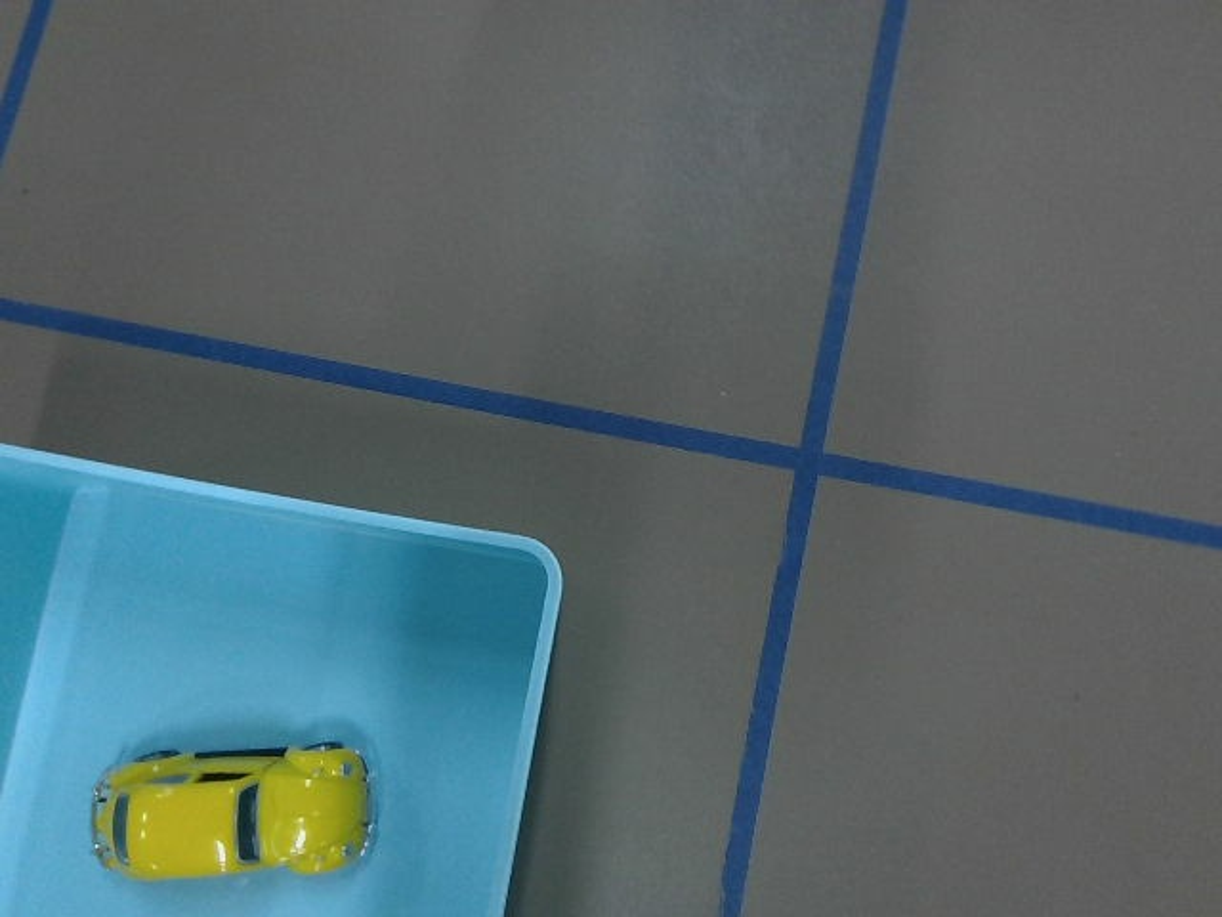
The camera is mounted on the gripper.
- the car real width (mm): 48
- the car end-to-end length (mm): 112
